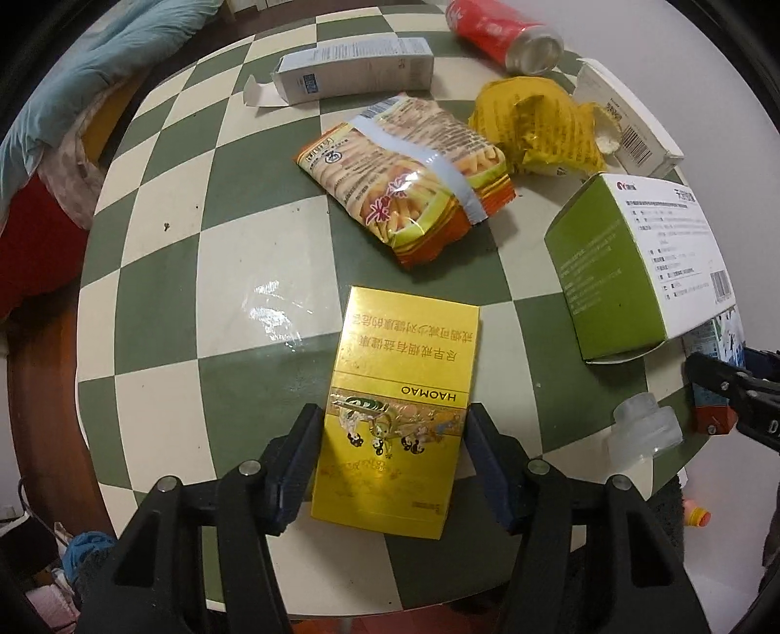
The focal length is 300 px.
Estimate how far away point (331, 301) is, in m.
0.154
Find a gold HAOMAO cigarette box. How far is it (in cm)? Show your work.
Location: (400, 405)
Endpoints: (327, 401), (464, 426)
Span in the image = sqrt((464 - 327)**2 + (426 - 401)**2) = 139 px
True span ~ 5.7 cm
Distance from the camera = focal length * true span / span in the image = 300 * 5.7 / 139 = 12.3 cm
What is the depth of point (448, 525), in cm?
12.0
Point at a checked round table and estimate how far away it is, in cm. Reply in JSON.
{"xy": [161, 303], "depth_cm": 15.9}
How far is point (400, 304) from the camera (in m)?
0.129
